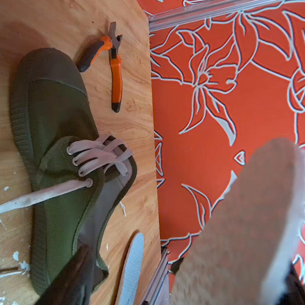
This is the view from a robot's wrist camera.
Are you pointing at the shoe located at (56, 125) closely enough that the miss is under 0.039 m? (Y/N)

N

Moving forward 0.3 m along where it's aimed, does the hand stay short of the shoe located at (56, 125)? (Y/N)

N

